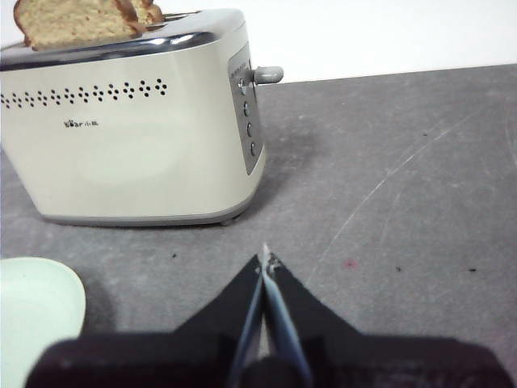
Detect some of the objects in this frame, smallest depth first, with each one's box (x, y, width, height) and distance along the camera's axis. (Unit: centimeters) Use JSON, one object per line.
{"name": "cream toaster", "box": [1, 10, 282, 216], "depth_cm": 30.0}
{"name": "bread slice", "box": [14, 0, 131, 49], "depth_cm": 30.0}
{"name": "light green plate", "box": [0, 258, 86, 130], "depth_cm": 30.1}

